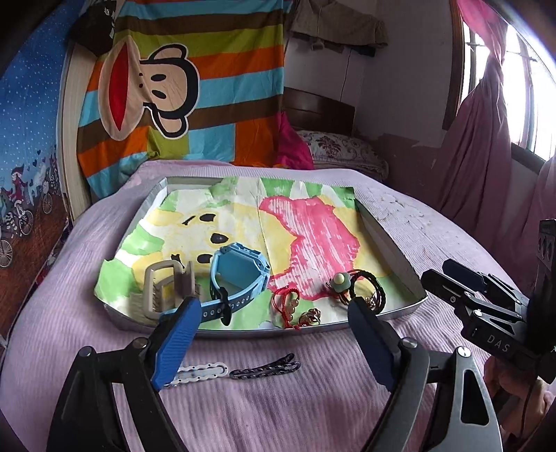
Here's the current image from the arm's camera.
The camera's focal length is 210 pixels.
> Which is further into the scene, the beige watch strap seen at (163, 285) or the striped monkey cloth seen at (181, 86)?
striped monkey cloth
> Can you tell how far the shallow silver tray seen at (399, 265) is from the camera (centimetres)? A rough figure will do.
27
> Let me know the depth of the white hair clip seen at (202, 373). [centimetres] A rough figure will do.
13
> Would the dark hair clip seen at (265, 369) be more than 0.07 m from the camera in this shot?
Yes.
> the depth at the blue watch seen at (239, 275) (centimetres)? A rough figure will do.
20
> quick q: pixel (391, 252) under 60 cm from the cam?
Yes.
